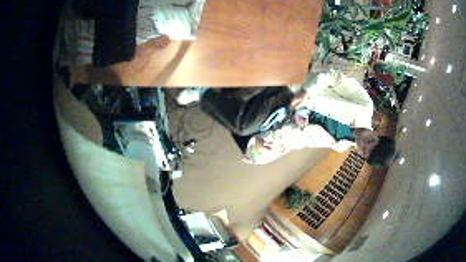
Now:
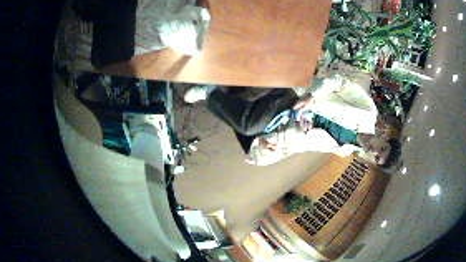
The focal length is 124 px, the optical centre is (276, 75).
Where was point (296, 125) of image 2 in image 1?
[291, 122]
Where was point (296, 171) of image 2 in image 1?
[294, 166]
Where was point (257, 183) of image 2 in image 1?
[257, 180]
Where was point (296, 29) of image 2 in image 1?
[287, 24]
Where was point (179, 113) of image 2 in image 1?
[174, 115]
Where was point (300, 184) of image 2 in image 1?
[300, 179]
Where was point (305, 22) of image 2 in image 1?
[297, 16]
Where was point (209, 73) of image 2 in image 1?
[199, 75]
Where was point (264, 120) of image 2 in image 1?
[259, 118]
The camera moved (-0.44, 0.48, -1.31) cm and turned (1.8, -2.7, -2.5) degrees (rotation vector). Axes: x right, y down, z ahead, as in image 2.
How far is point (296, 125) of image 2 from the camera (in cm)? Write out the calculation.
In image 1: (291, 122)
Lens distortion: small
Corrected for the turn = (291, 122) rotated by (-1.8, 2.7, 2.5) degrees = (295, 128)
Disparity in y = 128 - 125 = 3 px, too small to triangulate
Estimated depth ~ 71.6 cm
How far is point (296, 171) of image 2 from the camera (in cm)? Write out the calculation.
In image 1: (294, 166)
Lens distortion: too large to triangulate
Estimated depth ~ 271.5 cm
